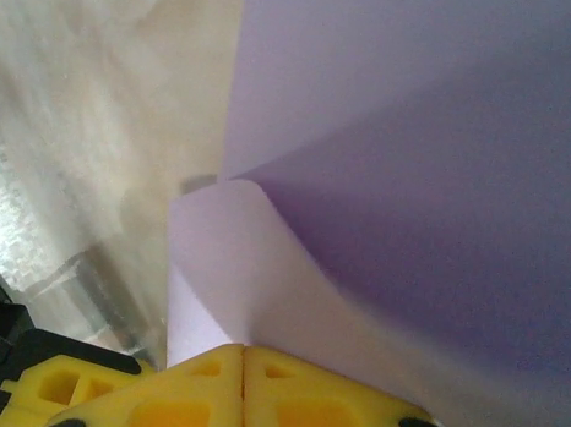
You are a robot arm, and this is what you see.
Prompt: Report the depth value at pixel (194,94). (Unit: mm)
Response: 76 mm or so.

Prompt: What's the as-the-crow-flies distance from pixel (79,37) to pixel (205,143), in mm?
Response: Somewhere around 44 mm.

Prompt: Can you tell me which is farther away, pixel (169,220) or pixel (205,143)?
Response: Pixel (169,220), by depth.

Prompt: Between pixel (169,220) and pixel (180,138), what's the distance, in mm?
Response: Around 22 mm, point to point.

